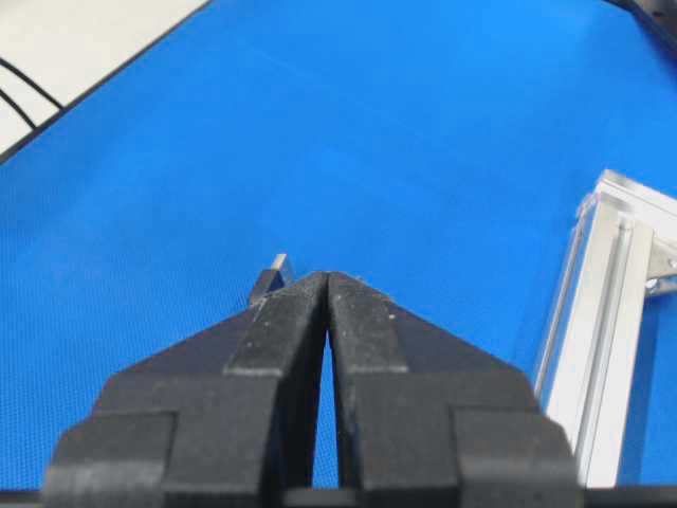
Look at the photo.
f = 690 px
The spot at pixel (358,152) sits 13.7 in from the camera.
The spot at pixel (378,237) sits 12.3 in from the camera.
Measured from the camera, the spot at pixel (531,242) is 13.0 in away.
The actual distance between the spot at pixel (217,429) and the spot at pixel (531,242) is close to 11.0 in.
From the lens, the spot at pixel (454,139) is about 14.6 in away.
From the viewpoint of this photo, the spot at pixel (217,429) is 2.8 in away.
